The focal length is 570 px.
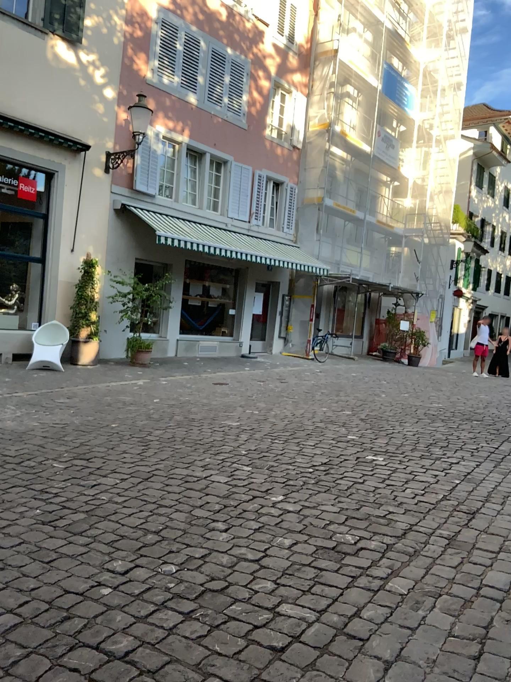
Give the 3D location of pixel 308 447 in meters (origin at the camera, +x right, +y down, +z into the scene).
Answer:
(0.46, 0.97, 4.86)

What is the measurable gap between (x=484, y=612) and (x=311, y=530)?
1019 mm

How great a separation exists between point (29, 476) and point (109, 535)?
50.1 inches

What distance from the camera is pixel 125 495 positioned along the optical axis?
11.8 feet

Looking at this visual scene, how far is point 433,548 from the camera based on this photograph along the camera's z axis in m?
2.91

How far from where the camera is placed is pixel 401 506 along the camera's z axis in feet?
11.5

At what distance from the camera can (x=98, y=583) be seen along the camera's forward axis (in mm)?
2479

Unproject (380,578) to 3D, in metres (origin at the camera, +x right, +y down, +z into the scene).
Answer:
(0.57, 1.10, 2.58)

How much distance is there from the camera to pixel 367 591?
96.7 inches

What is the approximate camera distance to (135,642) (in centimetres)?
206

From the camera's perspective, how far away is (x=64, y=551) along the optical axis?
2.79m

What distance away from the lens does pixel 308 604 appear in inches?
92.2

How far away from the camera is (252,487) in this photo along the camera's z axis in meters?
3.81

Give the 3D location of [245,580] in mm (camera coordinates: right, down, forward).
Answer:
(-43, 1098, 2537)
